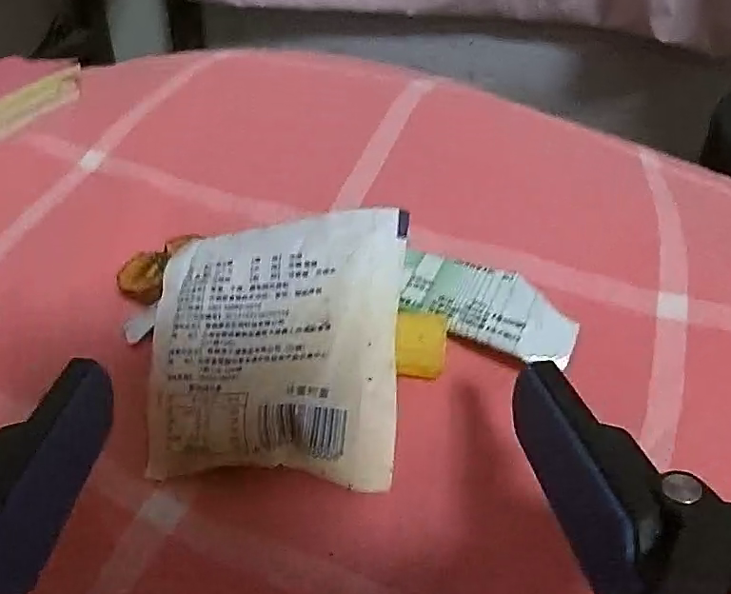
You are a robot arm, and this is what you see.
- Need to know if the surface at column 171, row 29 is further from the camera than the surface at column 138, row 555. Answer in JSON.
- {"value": true}
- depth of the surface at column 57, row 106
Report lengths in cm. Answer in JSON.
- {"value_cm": 26}
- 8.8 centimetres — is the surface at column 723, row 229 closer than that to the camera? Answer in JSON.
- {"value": false}
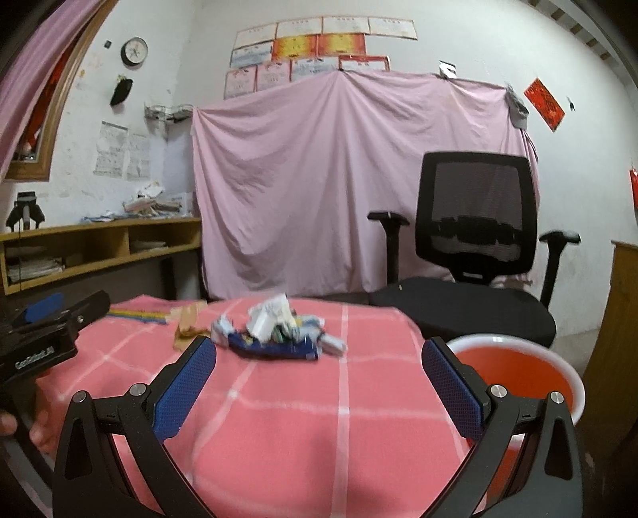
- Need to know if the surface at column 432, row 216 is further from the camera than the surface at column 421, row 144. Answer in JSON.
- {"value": false}
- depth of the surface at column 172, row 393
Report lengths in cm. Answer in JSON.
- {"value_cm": 7}
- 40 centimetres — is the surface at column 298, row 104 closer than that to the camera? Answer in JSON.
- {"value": false}
